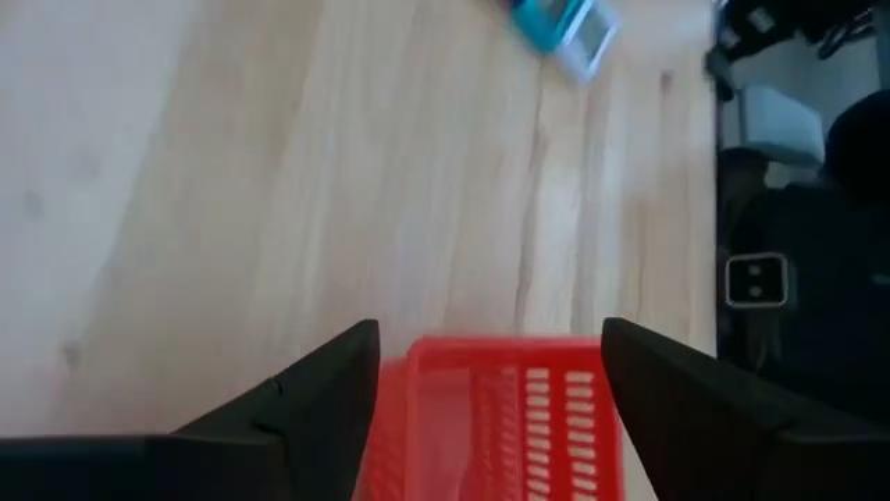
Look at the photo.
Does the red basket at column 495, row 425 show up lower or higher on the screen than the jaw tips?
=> lower
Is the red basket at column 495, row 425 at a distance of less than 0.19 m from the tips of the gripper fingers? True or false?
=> true
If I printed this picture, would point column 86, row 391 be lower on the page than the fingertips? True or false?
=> true
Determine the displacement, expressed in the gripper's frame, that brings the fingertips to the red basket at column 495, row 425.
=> 0.013 m right, 0.104 m down, 0.089 m forward
